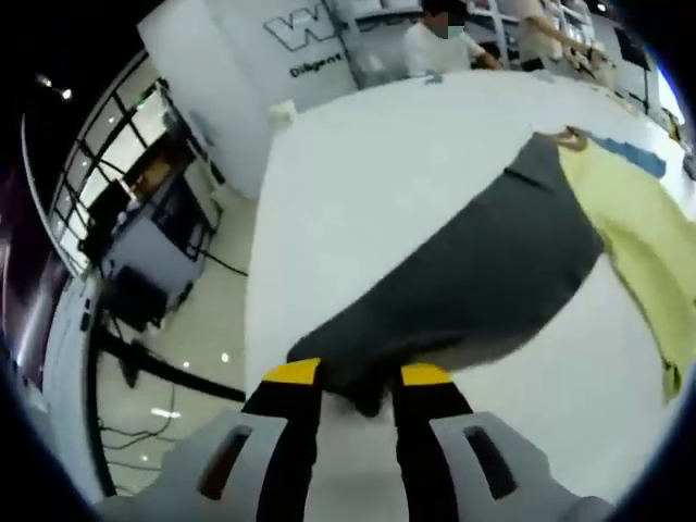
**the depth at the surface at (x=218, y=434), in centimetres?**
Looks like 4.5 cm.

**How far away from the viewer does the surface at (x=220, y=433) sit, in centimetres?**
Maybe 4.6 cm.

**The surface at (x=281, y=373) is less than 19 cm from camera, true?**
Yes

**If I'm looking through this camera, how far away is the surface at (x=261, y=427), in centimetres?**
It's roughly 5.2 cm from the lens.

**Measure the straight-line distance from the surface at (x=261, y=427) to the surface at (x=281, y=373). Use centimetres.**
The distance is about 4.1 cm.

